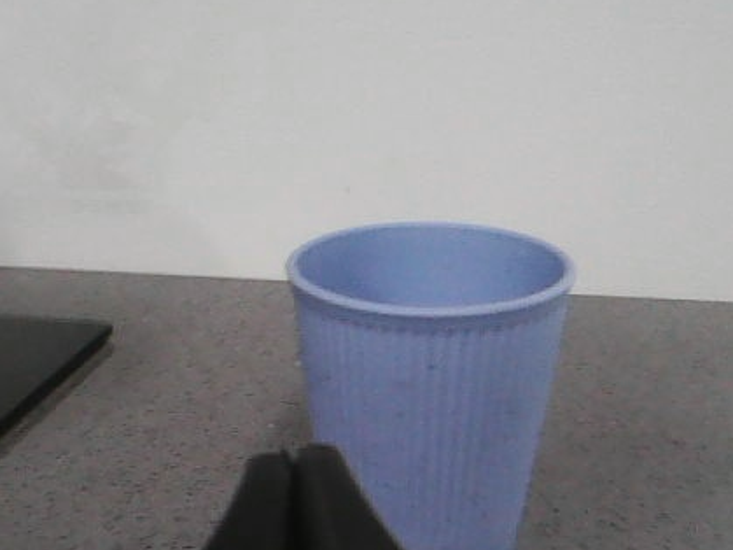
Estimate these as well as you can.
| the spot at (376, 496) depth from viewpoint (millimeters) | 237 |
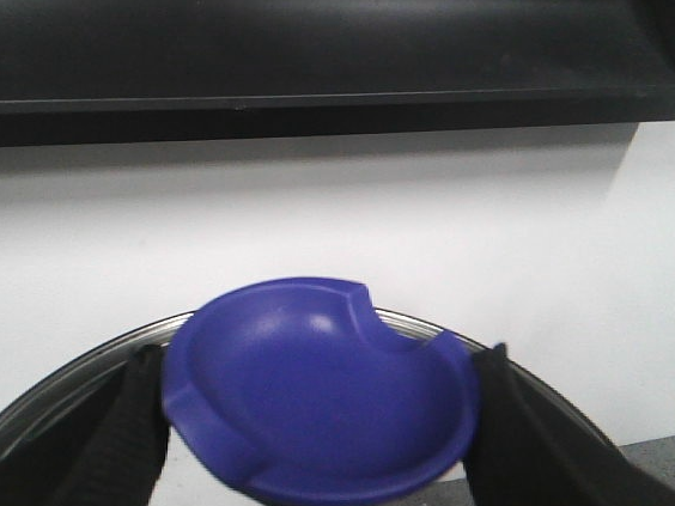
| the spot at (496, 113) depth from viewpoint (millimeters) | 345 |
